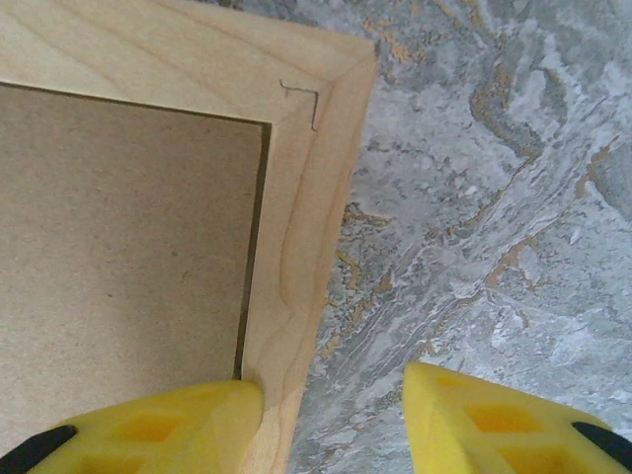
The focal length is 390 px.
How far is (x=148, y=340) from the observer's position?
0.093m

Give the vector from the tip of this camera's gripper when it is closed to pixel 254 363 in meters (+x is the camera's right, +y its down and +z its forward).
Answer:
(-0.017, -0.004, 0.003)

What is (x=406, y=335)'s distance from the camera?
11.1 cm

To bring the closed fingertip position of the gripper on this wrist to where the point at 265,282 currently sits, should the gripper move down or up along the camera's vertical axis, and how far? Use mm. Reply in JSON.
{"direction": "up", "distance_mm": 25}

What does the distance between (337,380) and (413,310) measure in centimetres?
3.1

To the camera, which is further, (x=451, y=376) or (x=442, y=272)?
(x=442, y=272)

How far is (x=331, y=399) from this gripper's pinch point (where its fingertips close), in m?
0.028

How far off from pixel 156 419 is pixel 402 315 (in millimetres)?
66

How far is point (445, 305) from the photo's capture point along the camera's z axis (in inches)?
4.27

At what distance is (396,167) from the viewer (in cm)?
8.7

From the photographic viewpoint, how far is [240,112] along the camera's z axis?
72 mm

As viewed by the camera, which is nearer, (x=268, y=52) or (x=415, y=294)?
(x=268, y=52)

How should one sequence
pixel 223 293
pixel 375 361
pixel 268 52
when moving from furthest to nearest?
1. pixel 375 361
2. pixel 223 293
3. pixel 268 52

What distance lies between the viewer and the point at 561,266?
11.0 centimetres

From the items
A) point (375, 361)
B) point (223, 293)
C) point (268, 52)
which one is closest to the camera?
point (268, 52)

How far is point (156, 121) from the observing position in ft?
0.238

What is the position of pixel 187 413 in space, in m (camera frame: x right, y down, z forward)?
(-0.023, 0.032, 0.069)

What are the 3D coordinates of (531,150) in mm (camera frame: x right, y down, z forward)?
(51, -21, 91)

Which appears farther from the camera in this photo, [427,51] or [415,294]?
[415,294]

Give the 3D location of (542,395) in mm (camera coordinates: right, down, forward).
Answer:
(81, 57, 137)

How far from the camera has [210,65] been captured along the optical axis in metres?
0.067

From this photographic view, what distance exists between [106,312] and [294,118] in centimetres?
6.1

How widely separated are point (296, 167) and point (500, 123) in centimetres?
4.8

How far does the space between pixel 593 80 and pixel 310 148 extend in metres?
0.067

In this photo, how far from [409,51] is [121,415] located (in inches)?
3.45

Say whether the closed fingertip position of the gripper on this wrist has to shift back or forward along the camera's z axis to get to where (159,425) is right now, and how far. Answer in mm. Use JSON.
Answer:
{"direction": "back", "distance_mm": 22}

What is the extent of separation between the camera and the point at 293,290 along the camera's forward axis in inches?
3.52
